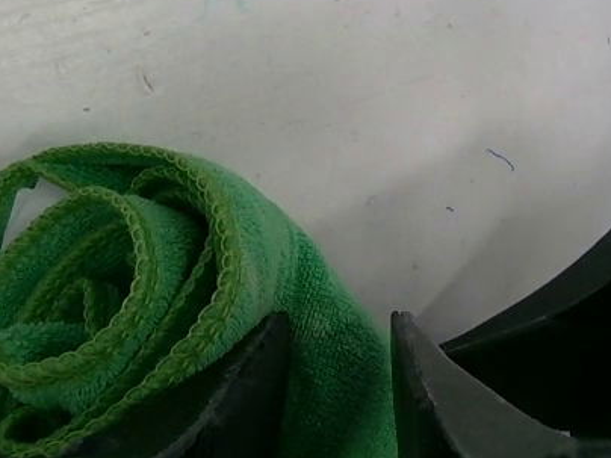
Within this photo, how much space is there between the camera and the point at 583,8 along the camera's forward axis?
0.310m

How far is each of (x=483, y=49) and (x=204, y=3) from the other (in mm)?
136

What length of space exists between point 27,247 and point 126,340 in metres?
0.034

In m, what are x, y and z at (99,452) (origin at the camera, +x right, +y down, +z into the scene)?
(-0.024, 0.026, 0.072)

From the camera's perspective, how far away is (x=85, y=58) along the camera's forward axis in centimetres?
15.3

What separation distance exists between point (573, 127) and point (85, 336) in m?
0.273

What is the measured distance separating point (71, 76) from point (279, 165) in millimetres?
65

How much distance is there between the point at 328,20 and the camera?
0.200 meters

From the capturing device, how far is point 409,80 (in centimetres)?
22.6

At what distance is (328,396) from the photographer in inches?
5.71

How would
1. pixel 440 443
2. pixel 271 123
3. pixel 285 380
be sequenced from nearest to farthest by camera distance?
pixel 440 443
pixel 285 380
pixel 271 123

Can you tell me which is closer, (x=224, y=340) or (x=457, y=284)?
(x=224, y=340)

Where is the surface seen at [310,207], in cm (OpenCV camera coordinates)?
(0.2, -0.7, 19.9)

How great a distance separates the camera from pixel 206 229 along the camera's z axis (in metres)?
0.137

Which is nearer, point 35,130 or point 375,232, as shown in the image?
point 35,130

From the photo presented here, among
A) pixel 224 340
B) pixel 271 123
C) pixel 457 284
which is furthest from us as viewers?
pixel 457 284

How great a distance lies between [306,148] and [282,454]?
0.319 ft

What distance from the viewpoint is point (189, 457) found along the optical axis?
69 millimetres

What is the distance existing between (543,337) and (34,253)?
14.7 cm

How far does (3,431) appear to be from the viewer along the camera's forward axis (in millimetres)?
121

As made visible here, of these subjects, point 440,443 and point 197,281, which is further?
point 197,281

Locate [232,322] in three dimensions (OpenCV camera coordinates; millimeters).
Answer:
(-14, 19, 120)

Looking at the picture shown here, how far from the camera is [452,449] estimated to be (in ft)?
0.218
